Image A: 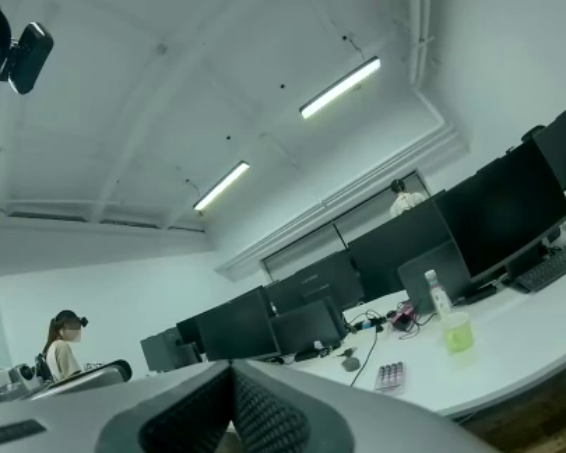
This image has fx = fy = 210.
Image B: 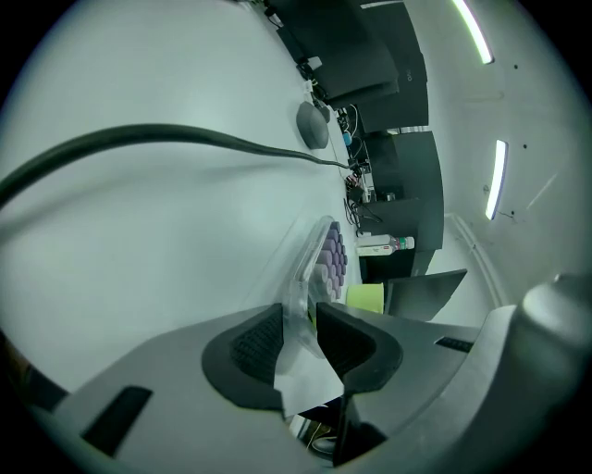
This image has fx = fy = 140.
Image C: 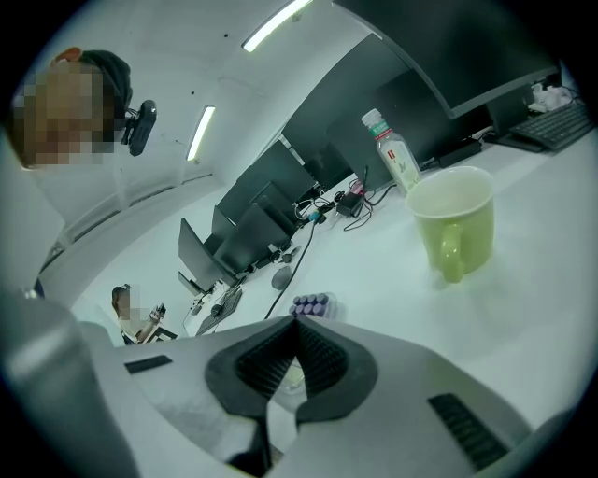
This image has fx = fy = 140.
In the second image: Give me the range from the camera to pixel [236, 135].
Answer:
About 0.08m
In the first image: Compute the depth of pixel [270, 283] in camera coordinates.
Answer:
About 4.38m
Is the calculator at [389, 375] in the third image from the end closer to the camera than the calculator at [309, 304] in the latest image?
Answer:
Nope
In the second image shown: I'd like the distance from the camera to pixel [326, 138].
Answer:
About 0.19m
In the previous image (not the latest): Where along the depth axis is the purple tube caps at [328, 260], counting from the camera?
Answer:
About 0.13m
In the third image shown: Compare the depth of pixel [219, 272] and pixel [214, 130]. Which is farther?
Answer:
Pixel [214, 130]
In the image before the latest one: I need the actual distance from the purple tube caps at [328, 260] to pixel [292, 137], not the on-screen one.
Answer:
About 0.15m
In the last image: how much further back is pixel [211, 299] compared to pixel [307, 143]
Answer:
About 0.46m
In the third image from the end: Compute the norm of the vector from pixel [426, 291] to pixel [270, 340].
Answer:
About 0.72m
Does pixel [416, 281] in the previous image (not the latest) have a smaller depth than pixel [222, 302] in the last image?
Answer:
Yep
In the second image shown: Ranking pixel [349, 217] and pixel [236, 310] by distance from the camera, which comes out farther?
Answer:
Pixel [349, 217]
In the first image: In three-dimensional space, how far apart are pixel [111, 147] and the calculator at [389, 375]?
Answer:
About 3.21m
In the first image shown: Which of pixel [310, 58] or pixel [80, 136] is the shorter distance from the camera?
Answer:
Pixel [80, 136]
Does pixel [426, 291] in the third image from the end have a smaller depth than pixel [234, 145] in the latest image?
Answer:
Yep
